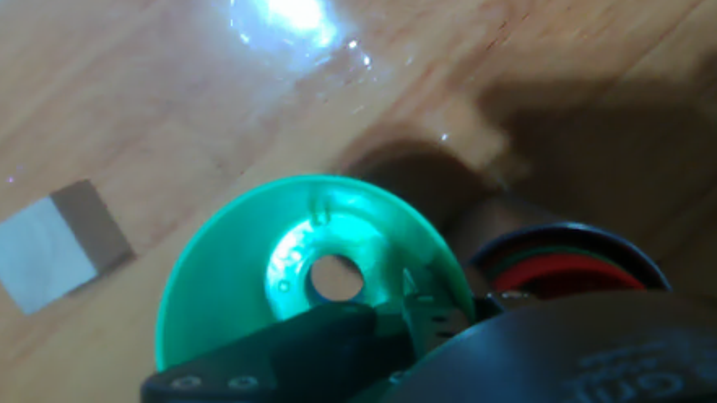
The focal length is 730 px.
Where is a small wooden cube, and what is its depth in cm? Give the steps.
Position in the image: (54, 247)
Edge pixels: (29, 205), (77, 286)
Size in the image = sqrt((77 - 29)^2 + (286 - 205)^2) = 94 px
Physical size ≈ 4.8 cm
Depth = focal length * physical size / size in the image = 730 * 4.8 / 94 = 37.3 cm
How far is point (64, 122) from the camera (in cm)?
42.4
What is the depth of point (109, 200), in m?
0.427
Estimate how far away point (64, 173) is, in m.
0.427
